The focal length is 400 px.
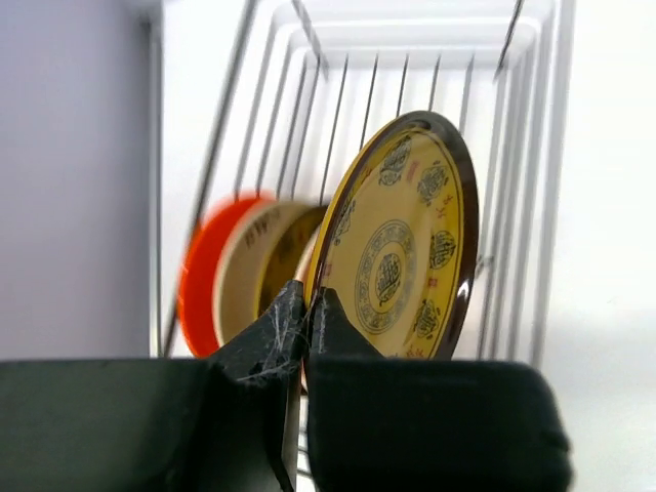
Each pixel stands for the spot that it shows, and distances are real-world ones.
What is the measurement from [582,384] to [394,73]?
0.350 metres

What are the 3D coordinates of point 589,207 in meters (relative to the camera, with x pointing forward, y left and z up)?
(0.355, -0.233, 0.038)

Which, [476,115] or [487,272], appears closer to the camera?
[487,272]

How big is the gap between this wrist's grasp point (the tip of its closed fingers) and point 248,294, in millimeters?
138

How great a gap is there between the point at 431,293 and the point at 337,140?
253 millimetres

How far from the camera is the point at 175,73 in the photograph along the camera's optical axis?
0.523 metres

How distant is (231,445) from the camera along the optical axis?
0.051 meters

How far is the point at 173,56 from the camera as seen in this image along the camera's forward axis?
0.532m

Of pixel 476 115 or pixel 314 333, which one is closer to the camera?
pixel 314 333

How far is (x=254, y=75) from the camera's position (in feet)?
1.597

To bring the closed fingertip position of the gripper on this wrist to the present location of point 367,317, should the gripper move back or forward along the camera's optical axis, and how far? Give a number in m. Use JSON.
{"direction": "forward", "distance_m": 0.040}

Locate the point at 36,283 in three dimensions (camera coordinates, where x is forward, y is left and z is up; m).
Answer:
(0.361, 0.264, -0.030)

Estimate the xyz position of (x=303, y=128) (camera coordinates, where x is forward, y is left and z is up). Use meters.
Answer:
(0.450, 0.027, 0.135)

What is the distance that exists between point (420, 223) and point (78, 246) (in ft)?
1.179

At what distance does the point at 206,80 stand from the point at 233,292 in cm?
34.6

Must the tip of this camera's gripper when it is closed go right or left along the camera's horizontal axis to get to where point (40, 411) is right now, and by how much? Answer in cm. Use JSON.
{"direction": "left", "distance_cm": 1.7}

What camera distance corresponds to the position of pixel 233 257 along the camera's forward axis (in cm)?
28.4

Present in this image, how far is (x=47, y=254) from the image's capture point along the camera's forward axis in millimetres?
375

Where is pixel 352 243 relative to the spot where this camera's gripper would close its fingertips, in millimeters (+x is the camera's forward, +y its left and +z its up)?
(22, -16, 19)

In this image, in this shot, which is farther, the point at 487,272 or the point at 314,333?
the point at 487,272

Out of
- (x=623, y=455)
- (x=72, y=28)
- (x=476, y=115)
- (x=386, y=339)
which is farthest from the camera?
(x=72, y=28)

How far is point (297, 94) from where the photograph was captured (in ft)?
1.514

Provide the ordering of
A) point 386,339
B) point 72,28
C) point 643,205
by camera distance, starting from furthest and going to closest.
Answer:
point 72,28 → point 643,205 → point 386,339

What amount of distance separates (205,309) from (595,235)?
0.331 m

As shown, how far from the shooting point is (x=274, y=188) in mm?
443

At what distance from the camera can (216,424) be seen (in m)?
0.045

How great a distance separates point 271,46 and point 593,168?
0.379 metres
